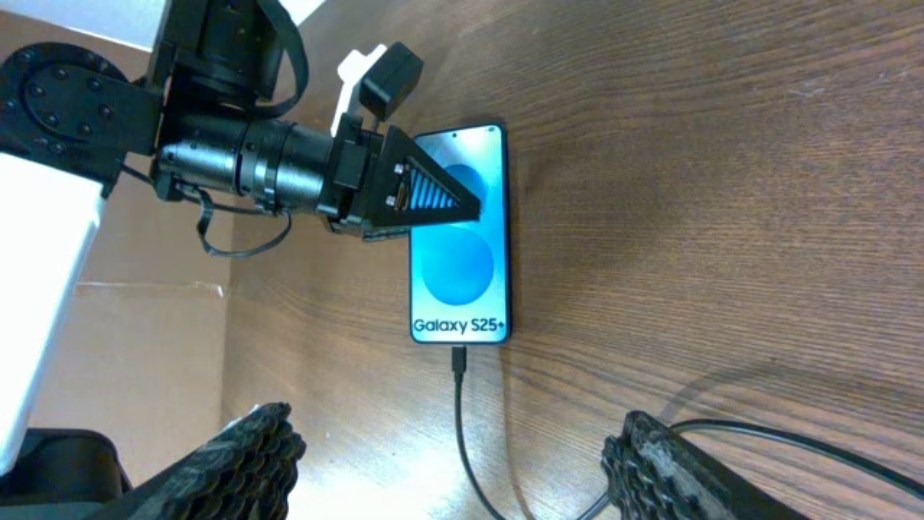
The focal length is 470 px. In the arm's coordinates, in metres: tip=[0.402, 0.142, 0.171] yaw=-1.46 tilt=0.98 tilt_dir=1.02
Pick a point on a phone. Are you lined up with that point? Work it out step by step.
Phone: at (459, 252)
Going straight down, the gripper lands at: (760, 365)
Gap right in the image ≈ -0.182 m
Gap up in the image ≈ 0.065 m
Image right, in the arm's axes = (cos(yaw), sin(yaw)) = (cos(-1.46), sin(-1.46)) = (0.111, -0.994)
Image up, in the arm's axes = (-sin(yaw), cos(yaw)) = (0.994, 0.111)
Move = gap right × image right + gap up × image up = -0.182 × (0.111, -0.994) + 0.065 × (0.994, 0.111) = (0.044, 0.188) m
Target = tip + move = (0.402, 0.142) + (0.044, 0.188) = (0.446, 0.330) m
Distance to move = √(0.044² + 0.188²) = 0.193 m
Lined up (within 0.02 m)? 0.193 ≥ 0.02, so no
